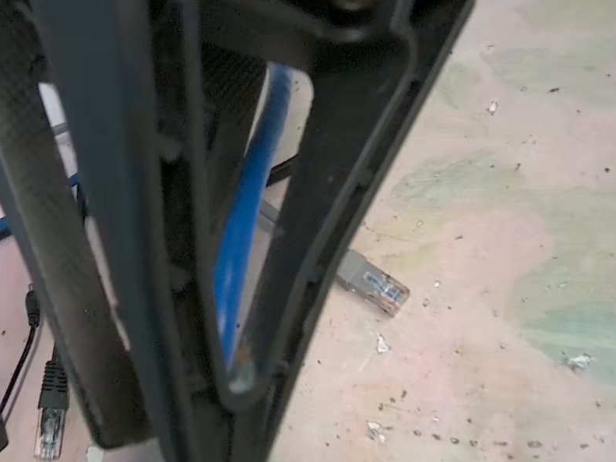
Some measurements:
depth of pixel (195, 299) (cm) = 6.5
foreground pick, pixel (358, 139) vs pixel (580, 343) = pixel (358, 139)
which farther pixel (42, 226) or pixel (456, 322) = pixel (456, 322)
distance between pixel (312, 146) and pixel (456, 322) (cm) = 15.1
pixel (374, 157) z-depth (cm) = 8.2
pixel (312, 146) distance to camera (cm) = 8.5
distance pixel (42, 226) to pixel (374, 157) (cm) = 5.0
